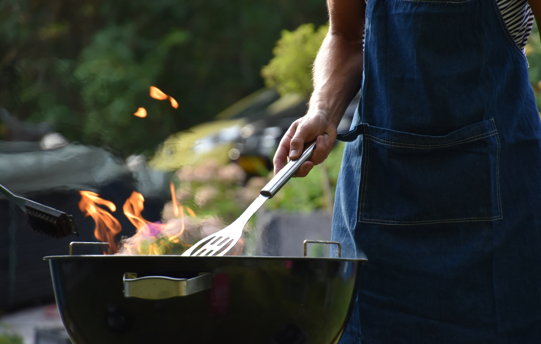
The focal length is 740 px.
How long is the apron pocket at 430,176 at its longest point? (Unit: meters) 0.224 meters
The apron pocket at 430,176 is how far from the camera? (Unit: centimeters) 119.8 centimeters
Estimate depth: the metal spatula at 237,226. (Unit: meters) 1.097 meters
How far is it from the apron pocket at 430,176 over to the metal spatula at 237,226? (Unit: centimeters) 33.3 centimeters
